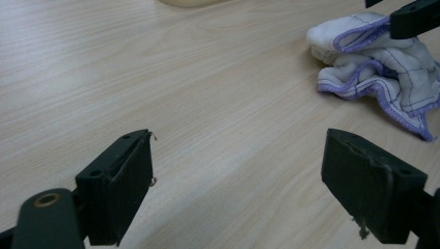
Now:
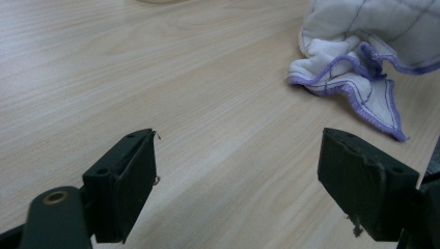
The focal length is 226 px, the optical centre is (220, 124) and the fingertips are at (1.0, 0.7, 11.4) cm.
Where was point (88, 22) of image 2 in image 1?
[124, 25]
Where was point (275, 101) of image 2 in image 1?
[301, 101]
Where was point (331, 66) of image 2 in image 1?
[359, 72]
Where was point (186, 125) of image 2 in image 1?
[215, 123]
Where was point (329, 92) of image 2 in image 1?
[360, 95]
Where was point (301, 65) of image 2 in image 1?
[331, 73]
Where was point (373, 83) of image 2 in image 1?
[402, 83]
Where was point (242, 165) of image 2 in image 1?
[270, 161]
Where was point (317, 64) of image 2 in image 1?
[346, 72]
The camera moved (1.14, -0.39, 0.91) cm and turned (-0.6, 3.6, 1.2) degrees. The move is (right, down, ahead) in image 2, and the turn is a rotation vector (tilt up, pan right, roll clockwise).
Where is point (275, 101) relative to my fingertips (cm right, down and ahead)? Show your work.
Match in image 1: (301, 101)
Lens distortion: small
Without the rotation = (301, 101) rotated by (0.6, -3.6, -1.2) degrees = (285, 98)
Shift in x = 285 − 275 = 10 px
Pixels from centre = 285 − 220 = 65 px
Depth = (focal length × move right − pixels from centre × move ahead) ÷ shift = (226 × 1.14 − 65 × 0.91) ÷ 10 = (257.64 − 59.15) ÷ 10 = 198.49 ÷ 10 = 19.8 cm
Right of the camera = (x − centre x) × depth ÷ focal length = (275 − 220) × 19.8 ÷ 226 = 4.8 cm
Down from the camera = (y − centre y) × depth ÷ focal length = (101 − 124) × 19.8 ÷ 226 = -2.0 cm
Offset = (right, down, depth) − fingertips = (4.8, -2.0, 19.8) − (1.0, 0.7, 11.4) = (3.8, -2.7, 8.4) cm
Between the fingers? no
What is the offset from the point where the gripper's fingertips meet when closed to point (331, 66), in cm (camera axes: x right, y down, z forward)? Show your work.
Match in image 1: (359, 72)
Lens distortion: small
Without the rotation = (359, 72) rotated by (0.6, -3.6, -1.2) degrees = (339, 69)
Shift in x = 339 − 331 = 8 px, too small to triangulate
Estimated depth ≈ 19.5 cm
Right of the camera = (x − centre x) × depth ÷ focal length = (331 − 220) × 19.5 ÷ 226 = 9.6 cm
Down from the camera = (y − centre y) × depth ÷ focal length = (66 − 124) × 19.5 ÷ 226 = -5.0 cm
Offset = (right, down, depth) − fingertips = (9.6, -5.0, 19.5) − (1.0, 0.7, 11.4) = (8.6, -5.7, 8.1) cm
Between the fingers? no
